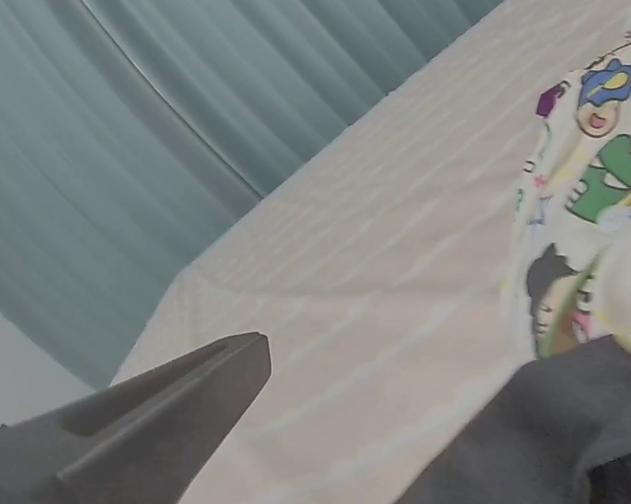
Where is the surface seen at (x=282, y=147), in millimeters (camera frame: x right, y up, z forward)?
(-129, 368, 1488)

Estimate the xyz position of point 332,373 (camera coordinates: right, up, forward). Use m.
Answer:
(0.012, -0.104, 0.367)

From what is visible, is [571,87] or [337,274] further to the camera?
[337,274]

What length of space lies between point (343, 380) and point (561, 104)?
26.9 cm

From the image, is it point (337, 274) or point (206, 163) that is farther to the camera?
point (206, 163)

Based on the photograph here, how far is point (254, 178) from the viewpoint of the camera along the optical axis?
61.45 inches

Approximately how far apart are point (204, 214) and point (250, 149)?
1.116ft

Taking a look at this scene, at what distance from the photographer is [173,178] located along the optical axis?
160.2cm

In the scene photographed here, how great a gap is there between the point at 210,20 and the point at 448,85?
97.5cm

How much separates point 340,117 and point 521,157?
1136 mm

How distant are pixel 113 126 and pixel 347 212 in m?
1.297

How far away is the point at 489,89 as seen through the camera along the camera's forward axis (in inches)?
19.96

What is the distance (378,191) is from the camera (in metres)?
0.574

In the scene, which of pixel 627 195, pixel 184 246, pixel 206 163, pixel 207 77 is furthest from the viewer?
pixel 184 246

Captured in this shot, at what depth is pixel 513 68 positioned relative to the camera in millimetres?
492

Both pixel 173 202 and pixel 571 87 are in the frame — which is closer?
pixel 571 87

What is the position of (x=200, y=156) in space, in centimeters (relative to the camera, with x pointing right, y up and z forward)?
(-43.5, 33.5, 153.7)

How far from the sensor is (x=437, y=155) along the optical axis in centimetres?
49.6

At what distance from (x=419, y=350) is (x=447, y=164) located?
24.7 centimetres

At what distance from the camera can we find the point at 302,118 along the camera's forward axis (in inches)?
55.93

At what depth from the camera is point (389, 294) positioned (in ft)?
1.228

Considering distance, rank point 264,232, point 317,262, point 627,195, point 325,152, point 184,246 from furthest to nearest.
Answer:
1. point 184,246
2. point 325,152
3. point 264,232
4. point 317,262
5. point 627,195

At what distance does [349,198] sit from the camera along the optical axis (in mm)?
652
